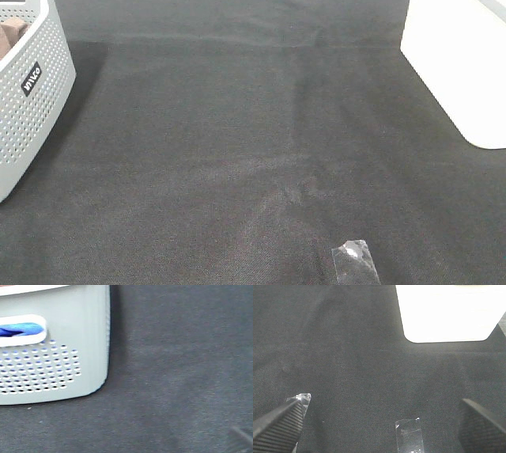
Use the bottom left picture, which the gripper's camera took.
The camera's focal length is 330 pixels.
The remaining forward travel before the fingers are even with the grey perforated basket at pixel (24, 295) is 7.3 inches.
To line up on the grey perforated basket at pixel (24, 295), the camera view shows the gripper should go up.
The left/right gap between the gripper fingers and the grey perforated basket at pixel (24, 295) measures 2.5 inches to the left.
